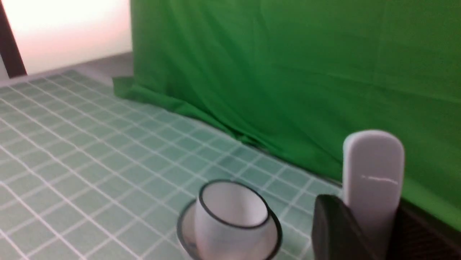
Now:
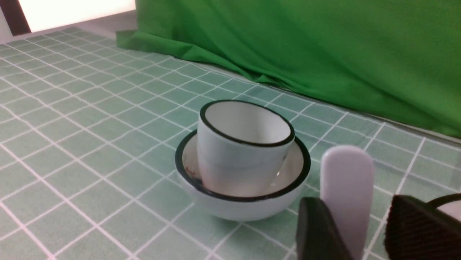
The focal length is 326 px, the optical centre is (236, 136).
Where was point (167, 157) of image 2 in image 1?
[164, 217]
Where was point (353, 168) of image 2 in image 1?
out of view
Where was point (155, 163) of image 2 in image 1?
[155, 223]
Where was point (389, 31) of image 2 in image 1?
[348, 117]
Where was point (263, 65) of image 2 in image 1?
[246, 127]
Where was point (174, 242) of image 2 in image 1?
out of view
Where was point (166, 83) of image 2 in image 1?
[161, 139]
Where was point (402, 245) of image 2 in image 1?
on the gripper
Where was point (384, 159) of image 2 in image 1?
hidden
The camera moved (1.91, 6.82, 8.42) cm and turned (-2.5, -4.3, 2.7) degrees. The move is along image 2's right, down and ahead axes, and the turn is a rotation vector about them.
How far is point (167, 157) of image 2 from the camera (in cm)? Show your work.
Same point in image 1: (164, 217)
Lens distortion: small
With the camera's turn undone = (164, 217) rotated by (2.5, 4.3, -2.7) degrees = (193, 204)
Shift in y = 204 - 157 = 47 px
Pixels from centre = 204 - 136 = 68 px
Depth = (focal length × move down - pixels from centre × move ahead) / shift = (326 × 6.82 - 68 × 8.42) / 47 = (2223.32 - 572.56) / 47 = 1650.76 / 47 = 35.1 cm
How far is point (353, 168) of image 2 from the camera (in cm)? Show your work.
Same point in image 1: out of view, so can't triangulate
Depth ≈ 11.0 cm
